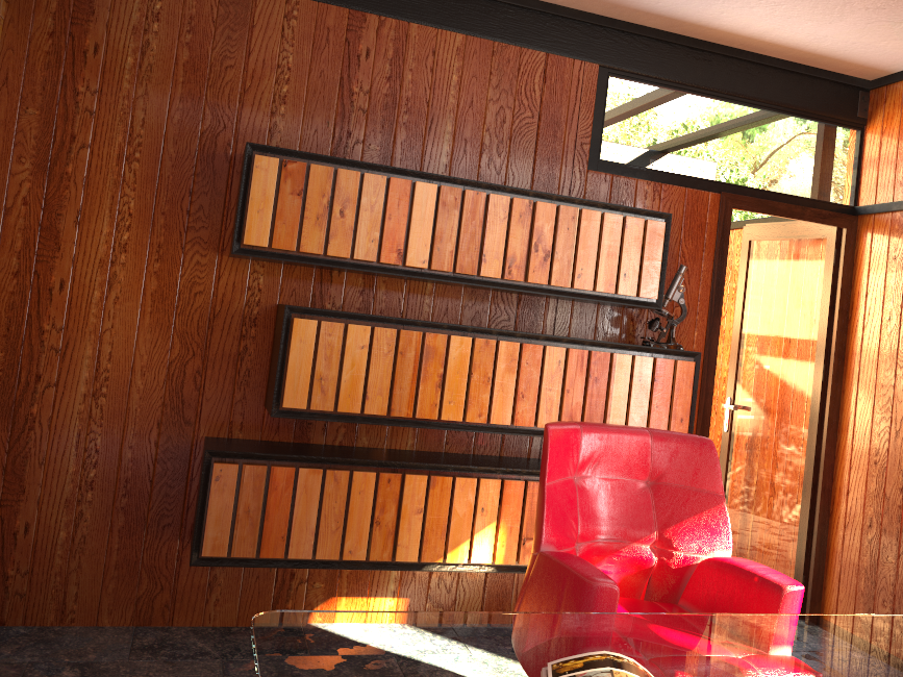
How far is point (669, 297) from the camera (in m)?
3.747
